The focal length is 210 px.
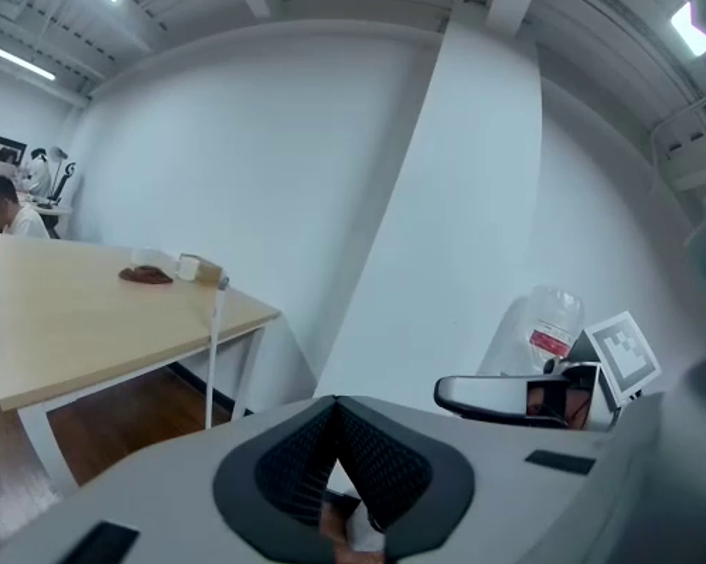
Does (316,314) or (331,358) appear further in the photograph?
(316,314)

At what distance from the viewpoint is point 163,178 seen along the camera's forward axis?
1125 mm

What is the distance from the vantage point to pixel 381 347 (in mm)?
735

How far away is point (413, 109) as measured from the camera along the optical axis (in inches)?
37.62

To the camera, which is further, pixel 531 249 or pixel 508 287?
pixel 531 249

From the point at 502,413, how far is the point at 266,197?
120.8cm

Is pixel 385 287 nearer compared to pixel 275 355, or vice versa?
pixel 385 287

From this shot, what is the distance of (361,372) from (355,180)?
86.9 cm

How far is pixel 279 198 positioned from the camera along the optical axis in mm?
1032

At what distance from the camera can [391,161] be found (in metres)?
0.973

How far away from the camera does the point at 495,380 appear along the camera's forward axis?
147 mm

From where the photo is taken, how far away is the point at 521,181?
681 millimetres

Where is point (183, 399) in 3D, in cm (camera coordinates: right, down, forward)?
(-104.6, 72.9, 99.0)

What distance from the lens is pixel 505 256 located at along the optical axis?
2.271ft

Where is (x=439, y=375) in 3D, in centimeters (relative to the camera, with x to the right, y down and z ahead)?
(31.8, 34.0, 71.6)

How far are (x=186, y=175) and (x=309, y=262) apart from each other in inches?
42.42

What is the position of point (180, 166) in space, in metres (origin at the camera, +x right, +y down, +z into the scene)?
(-1.171, -0.813, 1.107)

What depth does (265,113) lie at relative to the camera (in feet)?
3.402

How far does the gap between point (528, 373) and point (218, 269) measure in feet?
5.161

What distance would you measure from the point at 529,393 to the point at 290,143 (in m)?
1.317

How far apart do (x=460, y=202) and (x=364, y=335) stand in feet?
1.936
